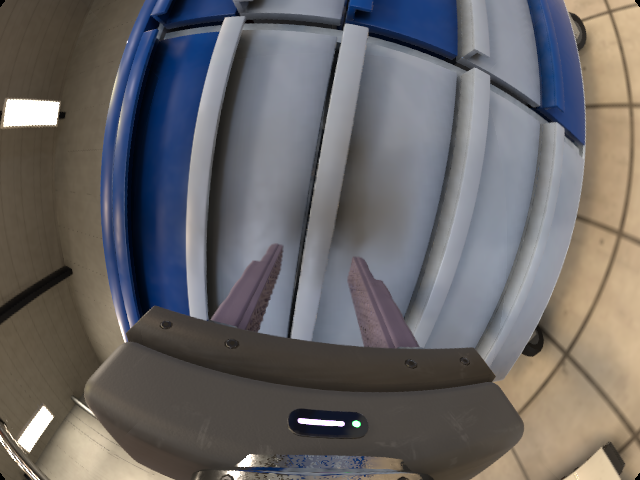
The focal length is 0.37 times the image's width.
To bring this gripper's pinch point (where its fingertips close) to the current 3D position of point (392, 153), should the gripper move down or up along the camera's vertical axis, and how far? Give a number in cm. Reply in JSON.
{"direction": "up", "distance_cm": 11.0}

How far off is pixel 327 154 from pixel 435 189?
0.129m

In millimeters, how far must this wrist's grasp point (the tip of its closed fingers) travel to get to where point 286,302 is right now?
93

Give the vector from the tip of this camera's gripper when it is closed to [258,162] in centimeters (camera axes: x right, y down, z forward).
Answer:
(-6.0, -10.0, 2.3)

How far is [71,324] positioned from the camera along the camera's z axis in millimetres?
4809

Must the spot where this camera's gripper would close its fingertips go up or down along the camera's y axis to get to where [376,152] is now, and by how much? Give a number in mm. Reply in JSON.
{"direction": "up", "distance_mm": 110}

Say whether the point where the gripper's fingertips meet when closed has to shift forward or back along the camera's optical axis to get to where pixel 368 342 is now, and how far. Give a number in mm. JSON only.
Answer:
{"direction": "back", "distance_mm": 89}

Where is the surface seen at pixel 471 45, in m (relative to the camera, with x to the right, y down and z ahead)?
(0.173, -0.222, 0.168)

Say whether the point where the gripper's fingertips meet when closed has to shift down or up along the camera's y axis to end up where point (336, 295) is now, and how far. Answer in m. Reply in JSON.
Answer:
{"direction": "down", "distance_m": 0.044}

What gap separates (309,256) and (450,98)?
23.8 cm

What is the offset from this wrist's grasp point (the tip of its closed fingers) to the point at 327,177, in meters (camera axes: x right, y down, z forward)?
(0.010, -0.076, -0.001)

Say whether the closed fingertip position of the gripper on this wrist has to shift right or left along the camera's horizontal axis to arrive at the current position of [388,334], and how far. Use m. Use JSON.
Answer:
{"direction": "right", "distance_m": 0.035}

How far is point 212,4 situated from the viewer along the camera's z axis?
0.169m

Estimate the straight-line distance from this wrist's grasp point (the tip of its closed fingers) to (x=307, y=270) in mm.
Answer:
27

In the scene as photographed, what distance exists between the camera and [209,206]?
0.241 m

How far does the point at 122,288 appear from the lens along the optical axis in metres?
0.237

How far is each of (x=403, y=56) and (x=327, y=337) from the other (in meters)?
0.350

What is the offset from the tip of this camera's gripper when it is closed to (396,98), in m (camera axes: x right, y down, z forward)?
(0.084, -0.169, 0.005)

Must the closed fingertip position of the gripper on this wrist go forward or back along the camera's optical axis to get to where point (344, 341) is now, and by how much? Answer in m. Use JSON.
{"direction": "forward", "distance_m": 0.085}

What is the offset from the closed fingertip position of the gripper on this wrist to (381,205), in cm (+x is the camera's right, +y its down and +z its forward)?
(6.8, -5.7, 3.7)
